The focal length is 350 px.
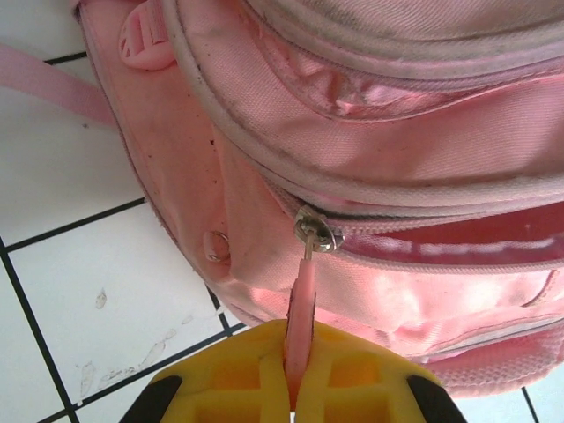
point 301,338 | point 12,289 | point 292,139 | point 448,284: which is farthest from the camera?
point 12,289

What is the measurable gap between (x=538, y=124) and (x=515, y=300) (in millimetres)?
77

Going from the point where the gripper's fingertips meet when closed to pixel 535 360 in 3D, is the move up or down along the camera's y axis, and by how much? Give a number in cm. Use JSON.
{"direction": "down", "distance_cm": 3.7}

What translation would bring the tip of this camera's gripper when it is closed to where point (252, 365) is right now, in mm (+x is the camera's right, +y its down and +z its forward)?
(-7, -3, -23)

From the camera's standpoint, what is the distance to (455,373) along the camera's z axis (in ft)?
0.55

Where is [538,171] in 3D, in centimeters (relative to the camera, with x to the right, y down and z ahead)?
(6.2, -1.0, 8.2)

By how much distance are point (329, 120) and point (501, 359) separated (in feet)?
0.51

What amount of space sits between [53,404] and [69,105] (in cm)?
17.8

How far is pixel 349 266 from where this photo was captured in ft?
0.35

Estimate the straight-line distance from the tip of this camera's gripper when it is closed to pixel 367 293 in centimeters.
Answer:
3.5

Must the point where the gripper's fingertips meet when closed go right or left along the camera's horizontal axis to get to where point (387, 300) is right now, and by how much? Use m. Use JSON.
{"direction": "right", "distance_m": 0.034}

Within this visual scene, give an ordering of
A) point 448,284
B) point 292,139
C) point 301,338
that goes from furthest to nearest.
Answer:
point 448,284 > point 292,139 > point 301,338

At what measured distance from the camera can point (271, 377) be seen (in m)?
0.06

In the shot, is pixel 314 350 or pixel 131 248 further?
pixel 131 248

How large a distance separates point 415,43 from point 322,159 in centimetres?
3.5

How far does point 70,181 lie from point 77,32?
3.79 inches

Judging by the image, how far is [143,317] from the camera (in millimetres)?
216

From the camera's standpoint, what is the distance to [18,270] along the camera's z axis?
20.1cm

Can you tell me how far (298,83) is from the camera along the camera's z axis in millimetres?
94

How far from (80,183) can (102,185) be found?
0.01 meters

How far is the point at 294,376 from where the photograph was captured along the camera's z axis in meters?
0.07

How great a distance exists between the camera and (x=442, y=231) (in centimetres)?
10.4

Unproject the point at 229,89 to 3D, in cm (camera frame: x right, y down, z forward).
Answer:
(-1.4, -3.4, 9.6)

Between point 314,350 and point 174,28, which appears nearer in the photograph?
point 314,350

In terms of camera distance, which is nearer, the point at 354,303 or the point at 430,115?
the point at 430,115

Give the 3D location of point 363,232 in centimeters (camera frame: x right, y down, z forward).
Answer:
(2.3, 0.5, 9.8)

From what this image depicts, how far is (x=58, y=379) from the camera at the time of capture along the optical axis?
0.20m
